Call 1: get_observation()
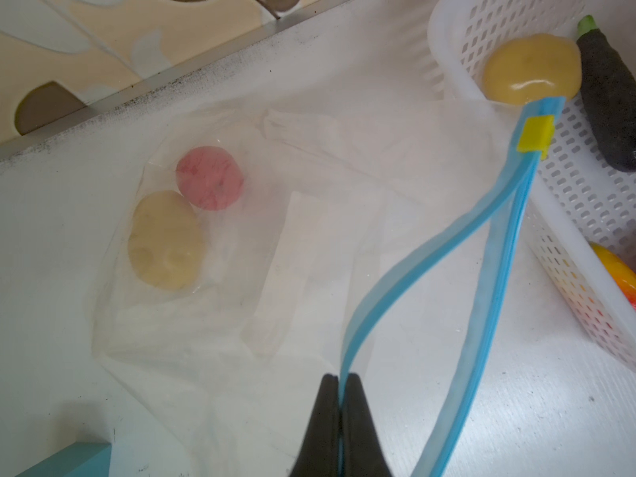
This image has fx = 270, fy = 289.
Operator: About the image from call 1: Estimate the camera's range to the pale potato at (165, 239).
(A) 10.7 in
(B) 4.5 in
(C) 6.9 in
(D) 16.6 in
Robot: (A) 10.7 in
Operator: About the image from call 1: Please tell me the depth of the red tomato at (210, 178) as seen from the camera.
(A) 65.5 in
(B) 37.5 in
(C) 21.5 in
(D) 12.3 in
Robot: (D) 12.3 in
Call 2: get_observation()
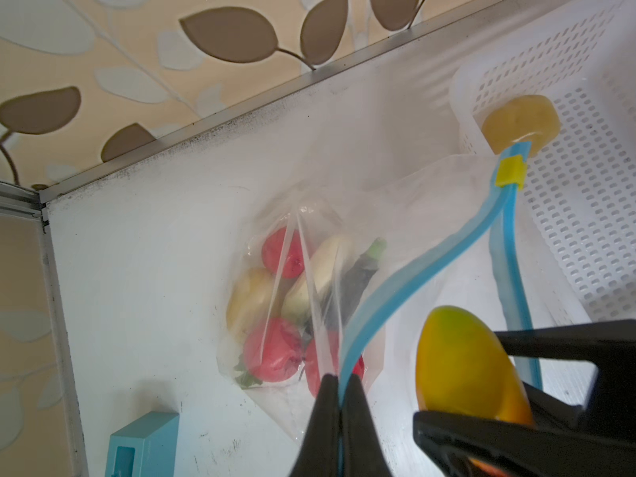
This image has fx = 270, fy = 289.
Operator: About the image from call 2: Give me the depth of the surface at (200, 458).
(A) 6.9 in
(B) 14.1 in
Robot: (B) 14.1 in
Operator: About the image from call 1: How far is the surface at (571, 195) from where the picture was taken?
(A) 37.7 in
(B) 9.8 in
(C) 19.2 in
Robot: (B) 9.8 in
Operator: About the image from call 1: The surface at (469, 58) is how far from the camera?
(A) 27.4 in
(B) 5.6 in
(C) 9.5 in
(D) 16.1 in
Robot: (C) 9.5 in
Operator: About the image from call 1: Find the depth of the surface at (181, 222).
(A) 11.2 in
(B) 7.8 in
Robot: (A) 11.2 in
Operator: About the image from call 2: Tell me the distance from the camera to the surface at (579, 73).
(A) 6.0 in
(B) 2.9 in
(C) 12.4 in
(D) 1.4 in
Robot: (C) 12.4 in
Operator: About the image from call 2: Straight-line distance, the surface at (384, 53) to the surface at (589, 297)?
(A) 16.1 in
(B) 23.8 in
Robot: (A) 16.1 in
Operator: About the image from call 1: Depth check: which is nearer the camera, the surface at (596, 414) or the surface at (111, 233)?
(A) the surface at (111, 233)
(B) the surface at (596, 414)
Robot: (B) the surface at (596, 414)
